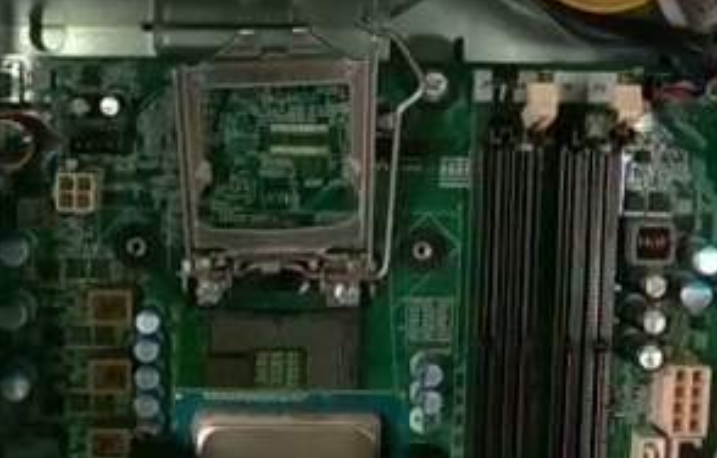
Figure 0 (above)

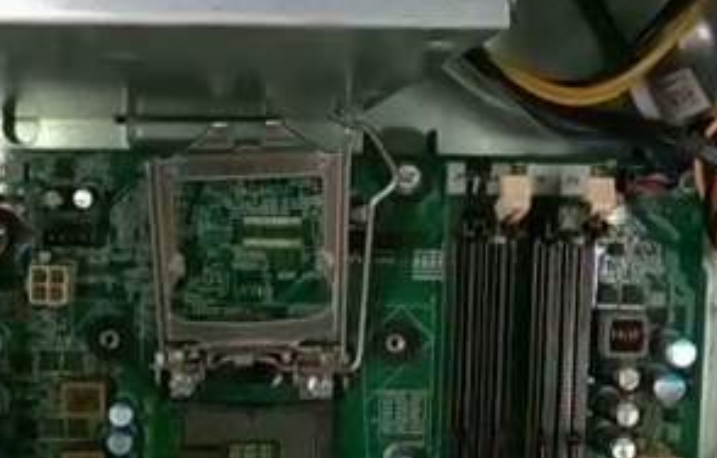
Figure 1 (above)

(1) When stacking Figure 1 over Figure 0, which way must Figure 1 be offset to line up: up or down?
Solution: up
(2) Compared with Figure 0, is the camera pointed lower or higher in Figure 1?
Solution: higher
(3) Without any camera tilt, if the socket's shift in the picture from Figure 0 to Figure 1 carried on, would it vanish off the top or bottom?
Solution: bottom
